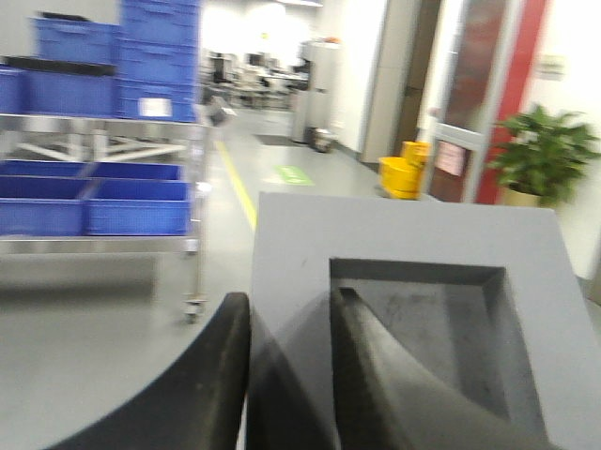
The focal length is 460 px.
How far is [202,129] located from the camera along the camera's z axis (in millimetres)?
1821

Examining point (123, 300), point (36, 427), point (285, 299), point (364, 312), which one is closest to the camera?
point (364, 312)

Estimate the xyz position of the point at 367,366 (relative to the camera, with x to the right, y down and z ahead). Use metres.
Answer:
(0.014, 0.028, 0.083)

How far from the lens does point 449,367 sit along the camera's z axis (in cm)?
13.4

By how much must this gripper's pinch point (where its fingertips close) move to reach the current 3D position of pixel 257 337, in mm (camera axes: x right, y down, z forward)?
(-8, 4, -1)

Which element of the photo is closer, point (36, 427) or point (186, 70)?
point (36, 427)

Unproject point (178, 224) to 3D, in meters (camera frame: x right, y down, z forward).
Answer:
(-0.477, 0.081, 2.013)

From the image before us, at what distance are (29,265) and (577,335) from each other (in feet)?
8.974

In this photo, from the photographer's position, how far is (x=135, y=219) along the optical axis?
1968 mm

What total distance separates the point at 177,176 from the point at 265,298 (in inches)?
97.02

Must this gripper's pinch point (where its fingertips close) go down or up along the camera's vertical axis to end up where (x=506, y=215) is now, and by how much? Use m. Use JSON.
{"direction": "up", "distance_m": 0.027}

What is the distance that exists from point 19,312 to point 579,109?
308.6 centimetres

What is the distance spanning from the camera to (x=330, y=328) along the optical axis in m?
0.120

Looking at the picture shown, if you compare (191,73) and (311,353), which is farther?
(191,73)

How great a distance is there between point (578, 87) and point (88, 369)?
2.901m

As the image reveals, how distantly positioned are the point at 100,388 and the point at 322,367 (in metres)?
1.769

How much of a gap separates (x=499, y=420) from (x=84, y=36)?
80.89 inches

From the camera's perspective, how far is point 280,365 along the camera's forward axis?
11.4cm

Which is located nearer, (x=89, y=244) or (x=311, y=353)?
(x=311, y=353)

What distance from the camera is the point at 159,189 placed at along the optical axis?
2241 millimetres

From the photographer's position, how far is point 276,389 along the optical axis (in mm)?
111

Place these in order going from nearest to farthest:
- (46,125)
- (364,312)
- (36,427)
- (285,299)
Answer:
1. (364,312)
2. (285,299)
3. (36,427)
4. (46,125)

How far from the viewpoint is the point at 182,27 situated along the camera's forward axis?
182.5cm

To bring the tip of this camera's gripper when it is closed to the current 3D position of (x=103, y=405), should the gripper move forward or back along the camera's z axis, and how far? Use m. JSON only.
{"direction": "forward", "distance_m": 1.441}

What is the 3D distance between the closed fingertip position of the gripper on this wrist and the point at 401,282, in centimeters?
4.1

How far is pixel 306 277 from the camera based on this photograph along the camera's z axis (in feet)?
0.419

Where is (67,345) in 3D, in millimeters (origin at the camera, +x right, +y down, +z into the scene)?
(-873, 550, 1848)
